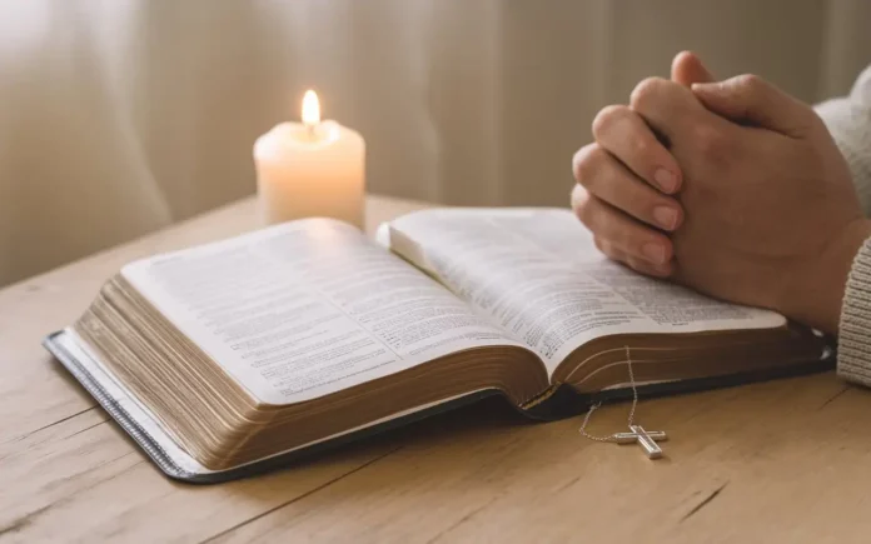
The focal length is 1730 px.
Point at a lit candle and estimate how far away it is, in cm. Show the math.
Location: (310, 169)
Edges: (273, 128), (362, 226)
Apparent size = sqrt((362 - 273)^2 + (226 - 128)^2) = 132 px
Actual size ≈ 7.2 cm
Distance = focal length * actual size / apparent size = 1730 * 7.2 / 132 = 94.4 cm
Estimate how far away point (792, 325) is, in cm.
79.7
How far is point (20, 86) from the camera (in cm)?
107.8
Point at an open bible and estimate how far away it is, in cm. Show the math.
Location: (396, 334)
Edges: (58, 353), (815, 334)
Apparent size = sqrt((815 - 58)^2 + (353 - 334)^2) = 757 px
Actual size ≈ 33.2 cm
Distance = focal length * actual size / apparent size = 1730 * 33.2 / 757 = 75.9 cm
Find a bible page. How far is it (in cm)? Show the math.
Location: (309, 309)
Edges: (122, 272), (516, 343)
Apparent size = sqrt((516 - 122)^2 + (343 - 272)^2) = 400 px
Actual size ≈ 17.6 cm
Distance = focal length * actual size / apparent size = 1730 * 17.6 / 400 = 76.1 cm
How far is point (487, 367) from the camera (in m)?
0.713
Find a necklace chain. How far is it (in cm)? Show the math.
Location: (598, 404)
Edges: (592, 439), (631, 357)
Apparent size = sqrt((631 - 592)^2 + (439 - 357)^2) = 91 px
Actual size ≈ 3.9 cm
Distance = focal length * actual size / apparent size = 1730 * 3.9 / 91 = 74.1 cm
